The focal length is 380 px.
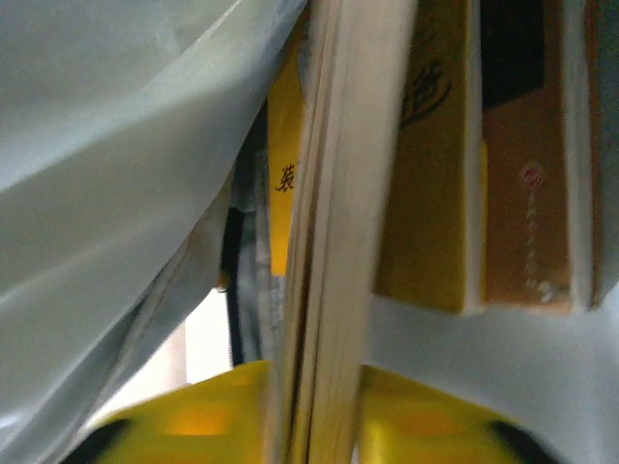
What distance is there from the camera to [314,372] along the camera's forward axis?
7.1cm

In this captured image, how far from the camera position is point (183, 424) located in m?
0.070

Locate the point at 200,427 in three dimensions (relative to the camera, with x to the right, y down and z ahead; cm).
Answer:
(-1.8, 3.2, 6.2)

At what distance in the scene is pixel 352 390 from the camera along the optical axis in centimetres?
7.3

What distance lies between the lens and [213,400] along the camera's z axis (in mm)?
72

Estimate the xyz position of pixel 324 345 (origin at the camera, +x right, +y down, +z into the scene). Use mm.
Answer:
(3, 20, 71)

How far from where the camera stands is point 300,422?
0.073m

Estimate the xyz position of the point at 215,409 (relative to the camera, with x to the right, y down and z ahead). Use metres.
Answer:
(-0.017, 0.032, 0.070)

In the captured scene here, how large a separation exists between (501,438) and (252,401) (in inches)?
1.89

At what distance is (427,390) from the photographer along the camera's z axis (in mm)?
78

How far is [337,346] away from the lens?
0.070 m

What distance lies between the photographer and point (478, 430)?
2.61 inches

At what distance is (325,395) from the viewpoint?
2.83 inches

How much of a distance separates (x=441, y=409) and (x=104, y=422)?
0.200 ft
